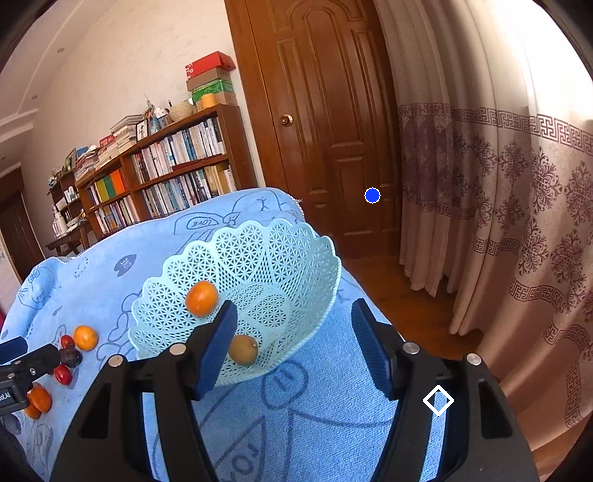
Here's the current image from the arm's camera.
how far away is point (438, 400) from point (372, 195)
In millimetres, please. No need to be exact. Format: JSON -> {"result_mm": 1274}
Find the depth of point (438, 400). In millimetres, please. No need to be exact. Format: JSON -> {"result_mm": 108}
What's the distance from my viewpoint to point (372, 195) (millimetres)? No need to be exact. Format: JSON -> {"result_mm": 1265}
